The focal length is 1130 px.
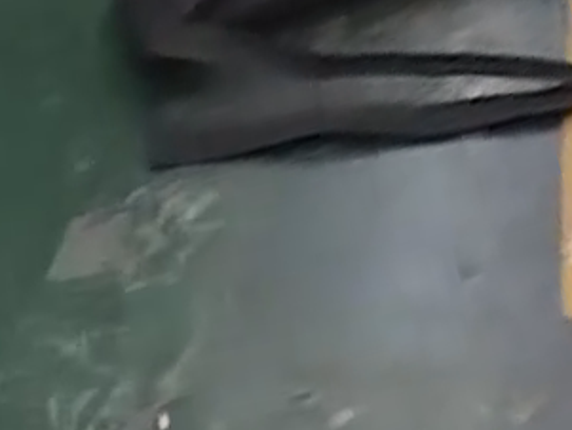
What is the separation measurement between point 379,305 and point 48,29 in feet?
0.953

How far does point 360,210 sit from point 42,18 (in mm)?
251

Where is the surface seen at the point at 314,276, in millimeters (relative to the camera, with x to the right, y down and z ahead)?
(12, 28, 516)

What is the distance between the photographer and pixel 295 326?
0.494 metres

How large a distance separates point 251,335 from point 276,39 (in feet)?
0.651

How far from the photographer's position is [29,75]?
0.630 meters

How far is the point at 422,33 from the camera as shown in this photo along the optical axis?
64.5cm

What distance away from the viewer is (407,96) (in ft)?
1.937

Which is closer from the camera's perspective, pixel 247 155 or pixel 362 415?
pixel 362 415

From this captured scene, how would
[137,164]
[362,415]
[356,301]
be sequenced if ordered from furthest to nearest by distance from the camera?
[137,164], [356,301], [362,415]

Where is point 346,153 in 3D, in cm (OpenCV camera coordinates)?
(3.0, -3.1, 57.0)

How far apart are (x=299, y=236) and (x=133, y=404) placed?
11.9 cm

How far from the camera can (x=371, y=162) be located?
56.1 cm

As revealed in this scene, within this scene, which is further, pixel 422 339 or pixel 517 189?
pixel 517 189

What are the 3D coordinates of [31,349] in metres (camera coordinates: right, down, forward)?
(-0.111, 0.059, 0.490)

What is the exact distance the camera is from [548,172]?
54.8cm

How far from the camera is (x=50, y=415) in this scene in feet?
1.519

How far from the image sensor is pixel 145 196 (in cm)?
55.0

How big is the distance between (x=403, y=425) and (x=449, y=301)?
0.225 ft

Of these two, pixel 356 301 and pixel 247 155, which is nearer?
pixel 356 301

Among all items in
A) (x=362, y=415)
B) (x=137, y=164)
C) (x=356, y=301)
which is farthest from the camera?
(x=137, y=164)

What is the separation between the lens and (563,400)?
1.491 ft

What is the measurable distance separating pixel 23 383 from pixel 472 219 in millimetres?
214
